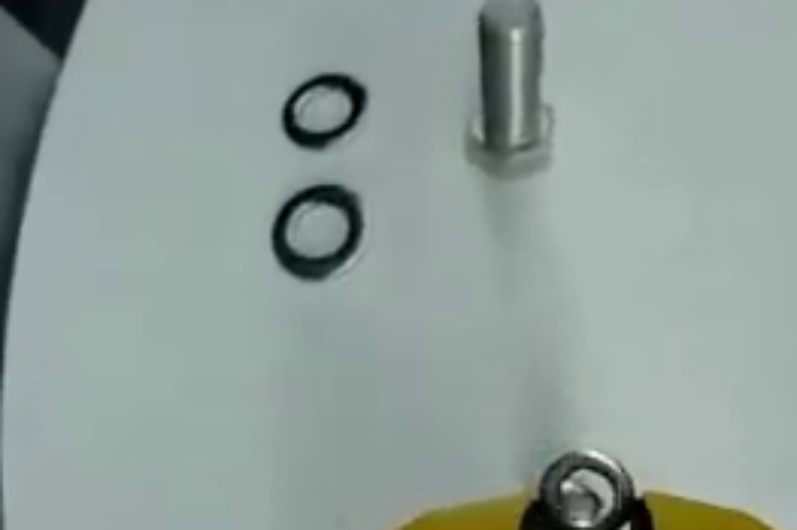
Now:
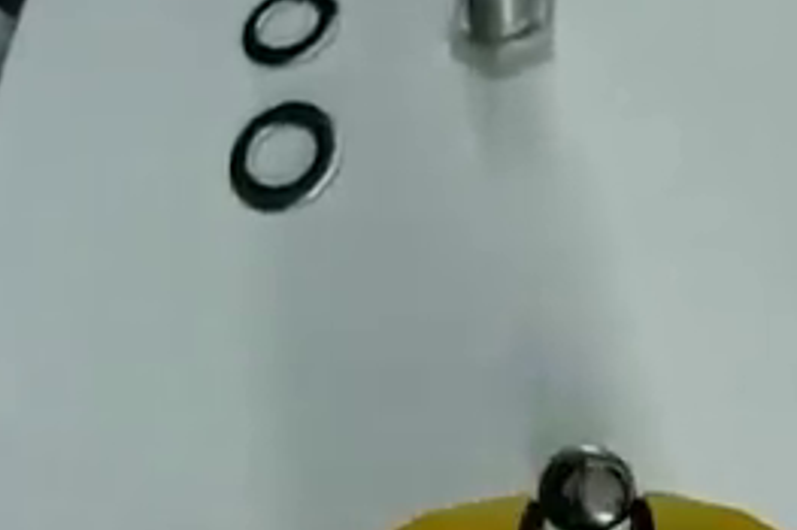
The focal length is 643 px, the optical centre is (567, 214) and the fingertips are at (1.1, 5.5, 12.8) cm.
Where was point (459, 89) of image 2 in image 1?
[471, 187]
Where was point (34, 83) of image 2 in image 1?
[81, 127]
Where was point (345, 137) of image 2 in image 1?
[373, 218]
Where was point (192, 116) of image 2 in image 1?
[232, 184]
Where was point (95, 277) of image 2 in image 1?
[143, 317]
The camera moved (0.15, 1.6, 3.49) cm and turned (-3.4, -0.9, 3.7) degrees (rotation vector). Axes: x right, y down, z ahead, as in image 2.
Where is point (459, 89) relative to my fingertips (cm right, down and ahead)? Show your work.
Same point in image 1: (471, 187)
Lens distortion: small
Without the rotation = (471, 187) rotated by (3.4, 0.9, -3.7) degrees = (478, 155)
Shift in y = 155 - 89 = 66 px
Pixels from centre = 155 - 214 = -59 px
Depth = (focal length * move down - pixels from centre * move ahead) / shift = (643 * 1.6 - (-59) * 3.49) / 66 = (1028.8 - (-205.91)) / 66 = 1234.71 / 66 = 18.7 cm
Right of the camera: about -3.2 cm
Down from the camera: about -3.8 cm
From the fingertips = (right, down, depth) - fingertips = (-3.2, -3.8, 18.7) - (1.1, 5.5, 12.8) = (-4.3, -9.3, 5.9) cm
Would the fingertips close on that exact spot? no
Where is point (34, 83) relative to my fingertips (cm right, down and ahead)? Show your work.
Same point in image 1: (81, 127)
Lens distortion: too large to triangulate
Depth: about 19.1 cm
Right of the camera: about -21.8 cm
Down from the camera: about -5.4 cm
From the fingertips = (right, down, depth) - fingertips = (-21.8, -5.4, 19.1) - (1.1, 5.5, 12.8) = (-22.9, -10.9, 6.3) cm
Would the fingertips close on that exact spot? no
